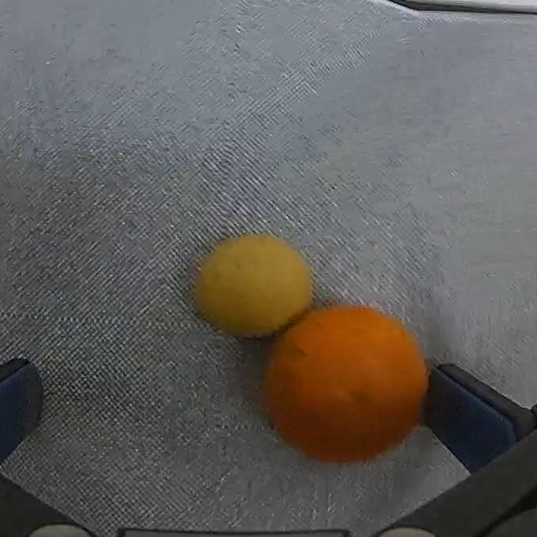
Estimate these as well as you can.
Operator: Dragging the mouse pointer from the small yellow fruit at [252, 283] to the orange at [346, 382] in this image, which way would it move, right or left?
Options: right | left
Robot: right
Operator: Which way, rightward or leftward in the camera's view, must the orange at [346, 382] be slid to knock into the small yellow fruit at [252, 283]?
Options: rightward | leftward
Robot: leftward
